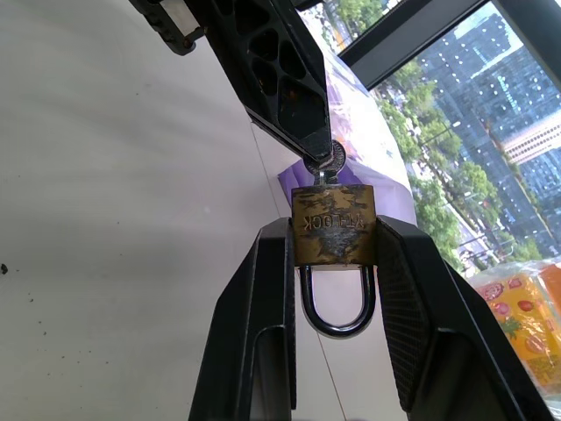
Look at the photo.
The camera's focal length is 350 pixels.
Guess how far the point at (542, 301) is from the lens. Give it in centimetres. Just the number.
34.4
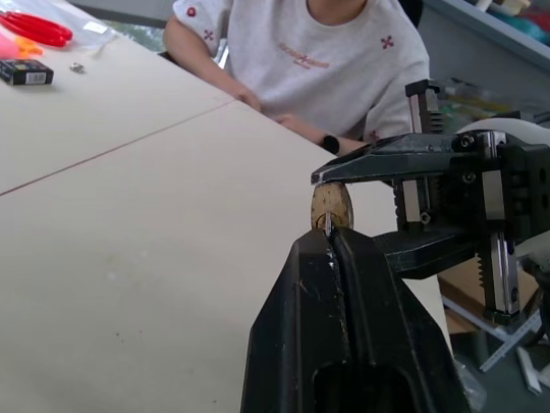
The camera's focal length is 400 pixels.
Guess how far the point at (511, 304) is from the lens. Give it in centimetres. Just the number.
13.8
